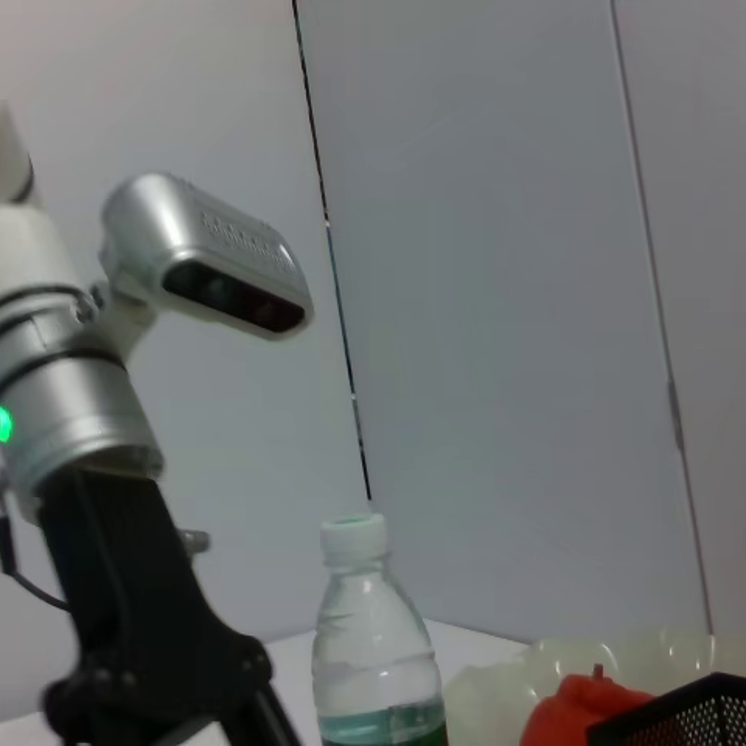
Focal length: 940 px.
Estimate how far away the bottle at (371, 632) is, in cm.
44.0
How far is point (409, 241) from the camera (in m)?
0.89
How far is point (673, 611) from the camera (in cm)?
67.6
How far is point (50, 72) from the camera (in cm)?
89.2
